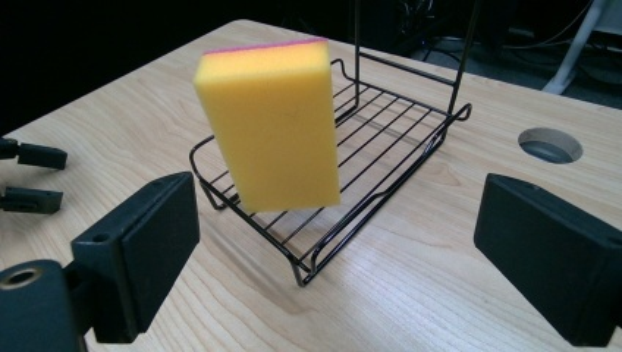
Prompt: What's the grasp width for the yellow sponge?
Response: Approximately 2.7 inches.

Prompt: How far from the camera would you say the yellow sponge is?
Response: Approximately 6.2 inches.

